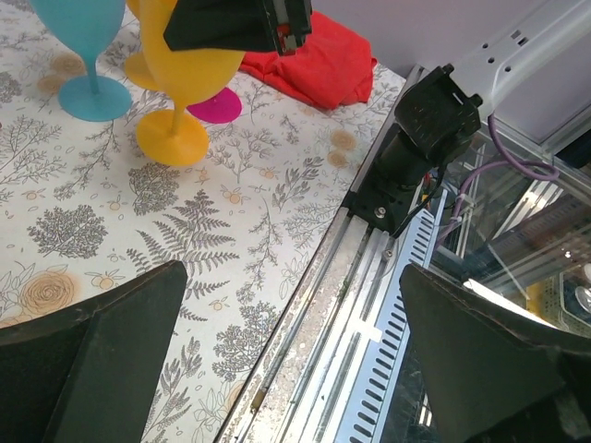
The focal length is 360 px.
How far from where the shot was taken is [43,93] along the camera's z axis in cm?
39.6

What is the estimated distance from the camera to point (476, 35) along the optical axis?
24.23 inches

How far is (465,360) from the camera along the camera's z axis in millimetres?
94

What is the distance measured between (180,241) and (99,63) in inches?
10.61

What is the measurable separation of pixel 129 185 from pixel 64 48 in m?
0.222

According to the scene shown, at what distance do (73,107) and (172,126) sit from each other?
126mm

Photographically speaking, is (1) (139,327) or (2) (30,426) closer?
(2) (30,426)

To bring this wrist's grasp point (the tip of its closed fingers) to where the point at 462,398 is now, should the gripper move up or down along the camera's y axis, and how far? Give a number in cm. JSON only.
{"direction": "down", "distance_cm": 2.8}

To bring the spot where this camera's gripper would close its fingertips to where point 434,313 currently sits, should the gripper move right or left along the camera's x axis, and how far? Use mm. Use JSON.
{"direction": "right", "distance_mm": 48}

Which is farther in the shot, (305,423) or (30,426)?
(305,423)

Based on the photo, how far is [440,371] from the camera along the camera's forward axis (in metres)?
0.110

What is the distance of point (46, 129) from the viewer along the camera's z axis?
375 mm

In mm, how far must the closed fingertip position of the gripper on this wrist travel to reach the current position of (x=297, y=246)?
250

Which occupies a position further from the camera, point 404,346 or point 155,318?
point 404,346

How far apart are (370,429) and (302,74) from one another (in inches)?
17.68

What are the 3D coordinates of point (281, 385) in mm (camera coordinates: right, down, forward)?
(-14, 142, 320)

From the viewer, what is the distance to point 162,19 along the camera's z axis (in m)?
0.241

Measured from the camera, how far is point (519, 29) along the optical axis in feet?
1.133

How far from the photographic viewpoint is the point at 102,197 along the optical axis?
0.356 m

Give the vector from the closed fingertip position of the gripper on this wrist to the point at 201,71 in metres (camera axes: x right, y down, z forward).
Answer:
(-0.069, -0.137, 0.124)

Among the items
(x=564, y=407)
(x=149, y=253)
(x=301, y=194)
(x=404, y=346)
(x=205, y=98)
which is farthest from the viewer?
(x=301, y=194)

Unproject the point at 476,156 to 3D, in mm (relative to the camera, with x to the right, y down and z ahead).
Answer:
(301, -117, 597)

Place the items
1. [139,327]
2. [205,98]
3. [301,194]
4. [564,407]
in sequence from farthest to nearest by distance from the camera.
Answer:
1. [301,194]
2. [205,98]
3. [139,327]
4. [564,407]

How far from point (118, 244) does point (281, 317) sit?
17.0 centimetres

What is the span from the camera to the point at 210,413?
0.292 m

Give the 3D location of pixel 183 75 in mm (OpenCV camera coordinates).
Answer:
(-87, -116, 274)

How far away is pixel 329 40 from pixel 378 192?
0.281m
